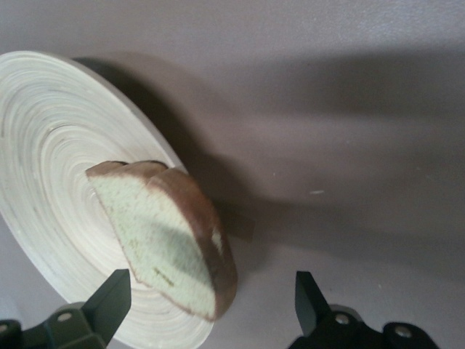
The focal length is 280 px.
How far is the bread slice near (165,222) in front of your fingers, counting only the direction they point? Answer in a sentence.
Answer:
In the pointing direction, the distance still to close between the jaws and the bread slice near (165,222) is 0.7 centimetres.
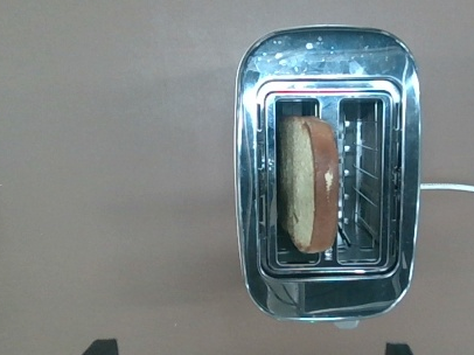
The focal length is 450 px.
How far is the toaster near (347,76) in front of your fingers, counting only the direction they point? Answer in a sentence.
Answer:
In the pointing direction, the distance still to close between the jaws and the toaster near (347,76) is 21.3 centimetres.
